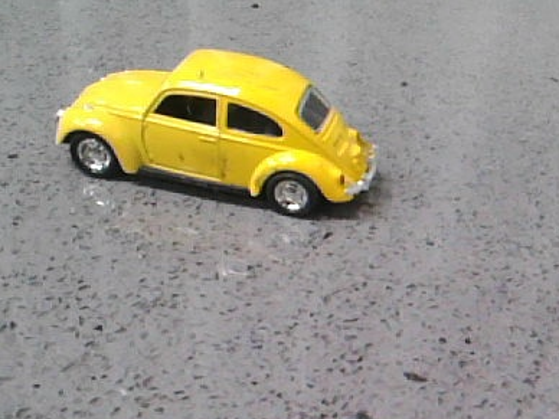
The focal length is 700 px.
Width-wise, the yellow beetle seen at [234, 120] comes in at 4.7 centimeters.
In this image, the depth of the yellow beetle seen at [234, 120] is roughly 23.1 centimeters.
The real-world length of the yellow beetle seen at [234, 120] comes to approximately 10.4 centimeters.
